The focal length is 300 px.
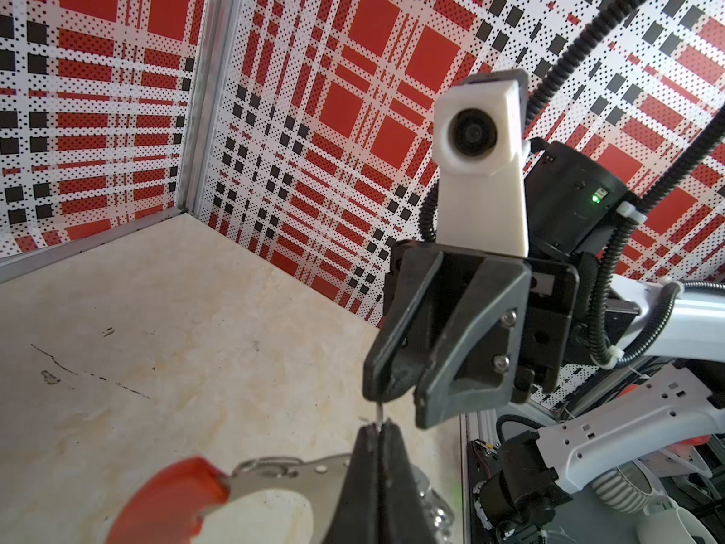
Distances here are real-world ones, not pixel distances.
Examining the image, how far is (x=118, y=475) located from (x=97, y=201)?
1.435 feet

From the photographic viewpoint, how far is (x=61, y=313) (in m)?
0.426

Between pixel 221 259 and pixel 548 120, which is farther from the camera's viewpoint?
pixel 221 259

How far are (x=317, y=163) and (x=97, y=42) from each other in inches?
13.67

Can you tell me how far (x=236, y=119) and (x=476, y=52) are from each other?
47.4cm

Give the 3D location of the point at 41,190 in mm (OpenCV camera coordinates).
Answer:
(-473, -113, 478)

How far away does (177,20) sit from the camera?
50.8 cm

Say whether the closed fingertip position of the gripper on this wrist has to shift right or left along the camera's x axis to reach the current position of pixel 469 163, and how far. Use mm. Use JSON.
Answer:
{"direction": "right", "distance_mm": 45}

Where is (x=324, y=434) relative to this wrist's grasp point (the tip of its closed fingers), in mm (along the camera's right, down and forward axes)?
(-58, 174, 363)

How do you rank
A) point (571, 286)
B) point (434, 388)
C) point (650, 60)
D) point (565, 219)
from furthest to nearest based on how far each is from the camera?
point (650, 60) → point (565, 219) → point (571, 286) → point (434, 388)

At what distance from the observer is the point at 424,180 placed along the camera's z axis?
1.947 feet

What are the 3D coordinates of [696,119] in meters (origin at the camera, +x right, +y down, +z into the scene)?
(0.526, -0.225, 0.448)

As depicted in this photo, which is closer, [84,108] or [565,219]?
[565,219]

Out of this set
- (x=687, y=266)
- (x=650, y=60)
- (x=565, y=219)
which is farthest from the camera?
(x=687, y=266)

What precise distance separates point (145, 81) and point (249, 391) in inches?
19.64

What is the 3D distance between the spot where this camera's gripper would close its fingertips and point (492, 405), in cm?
6.8

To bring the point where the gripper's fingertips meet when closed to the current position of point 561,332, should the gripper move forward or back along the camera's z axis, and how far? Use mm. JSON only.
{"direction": "forward", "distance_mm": 49}

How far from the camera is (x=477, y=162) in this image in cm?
13.4

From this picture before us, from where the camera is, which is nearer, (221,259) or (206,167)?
(221,259)

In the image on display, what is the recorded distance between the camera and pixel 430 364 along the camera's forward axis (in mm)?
101

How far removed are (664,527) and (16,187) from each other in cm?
116.1

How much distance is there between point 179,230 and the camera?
0.641 meters

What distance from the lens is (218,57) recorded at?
23.08 inches

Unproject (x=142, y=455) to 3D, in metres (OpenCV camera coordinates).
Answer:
(-0.241, 0.189, 0.351)

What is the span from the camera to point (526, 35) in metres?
0.462

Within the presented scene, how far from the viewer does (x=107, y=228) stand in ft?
1.945
